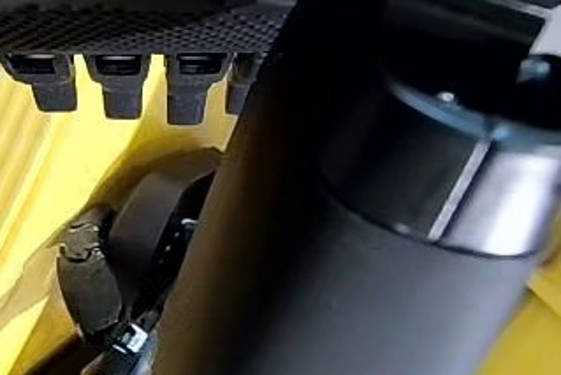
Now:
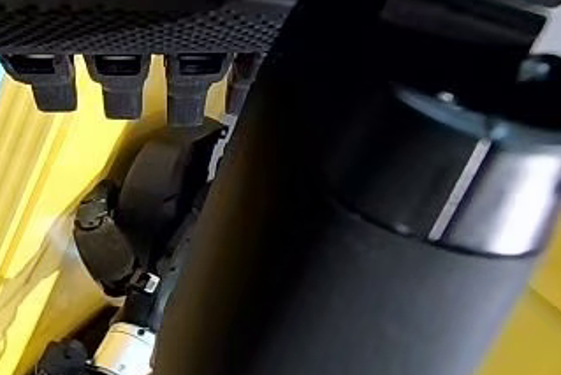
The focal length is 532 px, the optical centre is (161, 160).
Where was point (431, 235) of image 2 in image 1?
on the gripper
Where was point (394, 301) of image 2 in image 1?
on the gripper
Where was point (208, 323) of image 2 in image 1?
on the gripper
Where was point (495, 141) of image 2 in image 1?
on the gripper
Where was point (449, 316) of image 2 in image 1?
on the gripper
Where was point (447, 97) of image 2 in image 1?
on the gripper
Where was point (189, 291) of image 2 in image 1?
on the gripper
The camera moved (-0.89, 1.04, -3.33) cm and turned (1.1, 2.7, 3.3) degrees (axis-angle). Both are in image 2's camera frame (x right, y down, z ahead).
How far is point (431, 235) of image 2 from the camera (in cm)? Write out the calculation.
Same point in image 1: it moves with the camera, so can't triangulate
Depth ≈ 5.3 cm
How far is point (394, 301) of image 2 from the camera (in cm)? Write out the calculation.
Same point in image 1: it moves with the camera, so can't triangulate
Depth ≈ 5.7 cm
